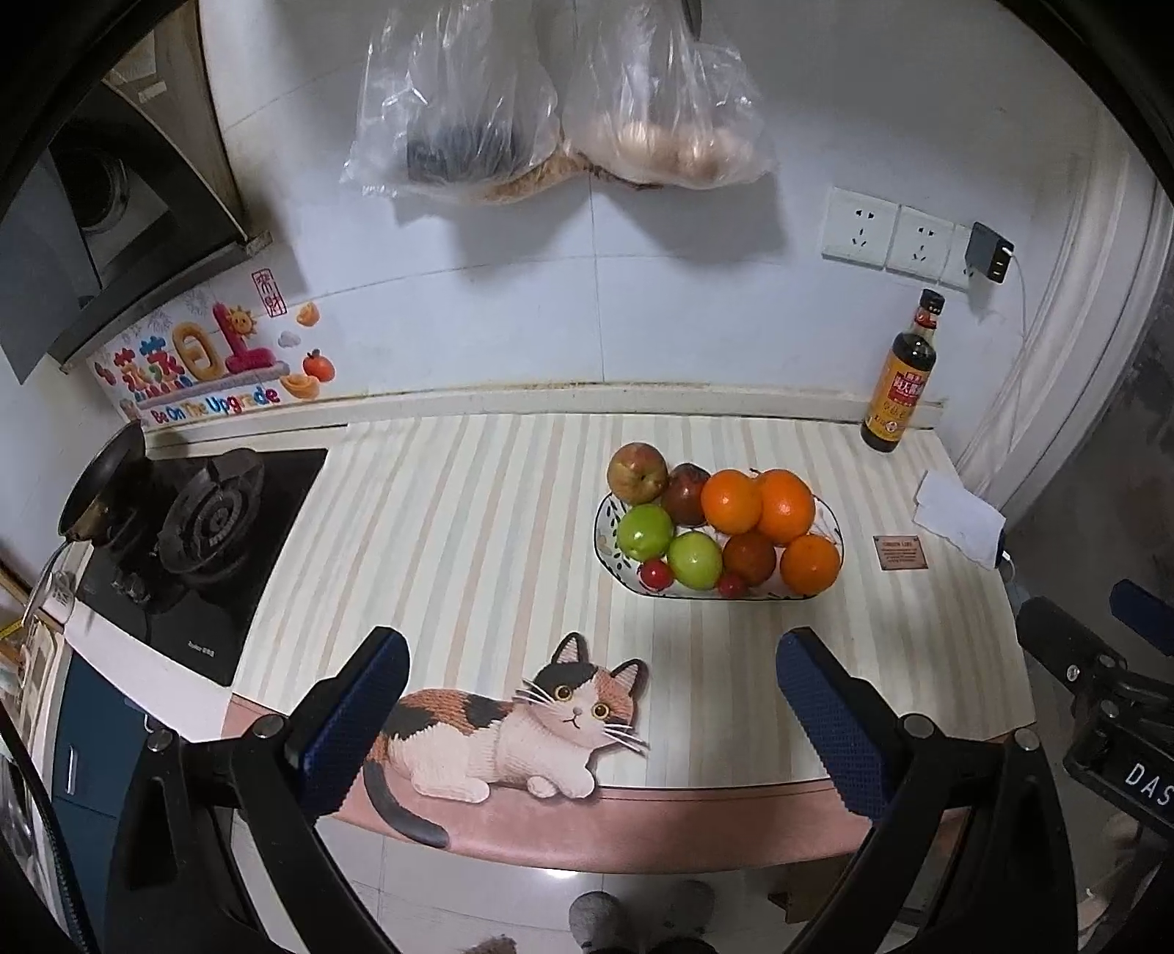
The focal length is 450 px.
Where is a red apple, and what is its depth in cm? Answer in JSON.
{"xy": [637, 475], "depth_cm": 45.1}
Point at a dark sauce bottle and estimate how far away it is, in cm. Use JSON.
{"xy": [910, 359], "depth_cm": 43.7}
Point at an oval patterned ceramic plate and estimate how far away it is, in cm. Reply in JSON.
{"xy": [625, 564], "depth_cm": 46.3}
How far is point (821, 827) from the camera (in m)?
0.285
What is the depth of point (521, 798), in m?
0.331
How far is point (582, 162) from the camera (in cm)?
33.7
